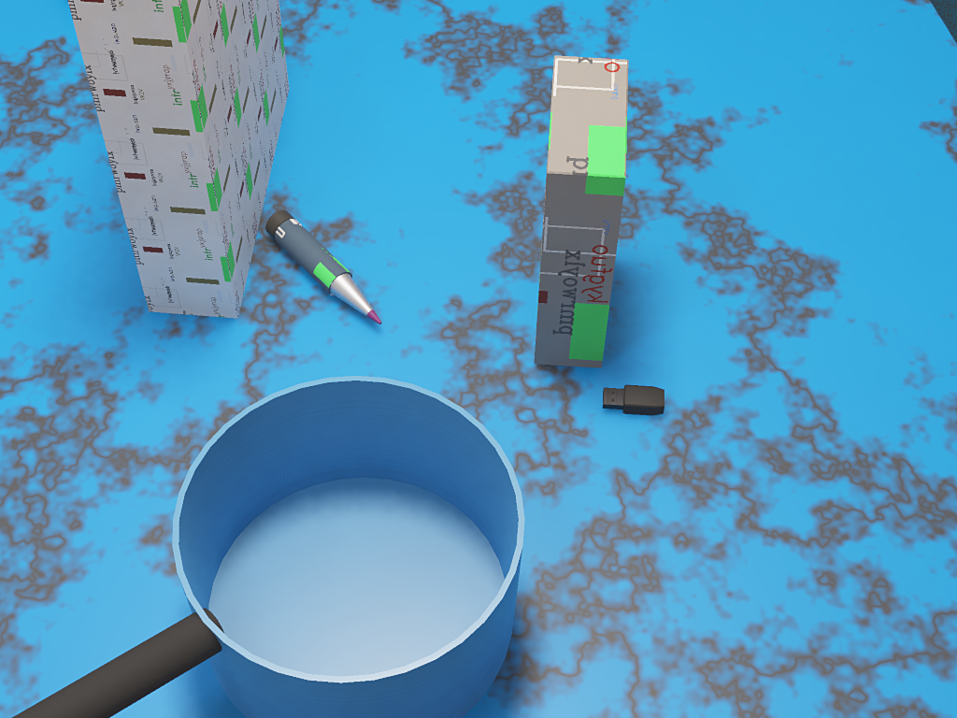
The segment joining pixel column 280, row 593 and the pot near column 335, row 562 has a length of 34mm.
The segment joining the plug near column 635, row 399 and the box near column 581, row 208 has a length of 139mm.
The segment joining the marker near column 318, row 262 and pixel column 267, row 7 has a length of 161mm.
